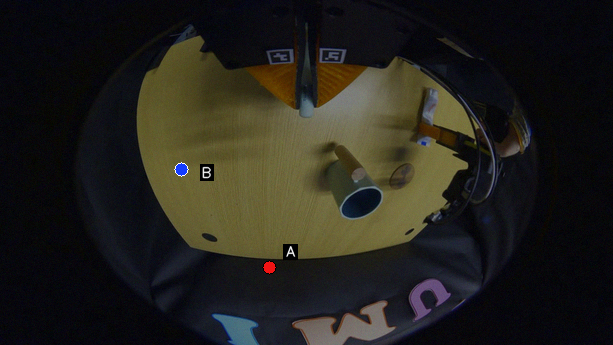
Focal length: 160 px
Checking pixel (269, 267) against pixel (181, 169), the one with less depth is pixel (181, 169).
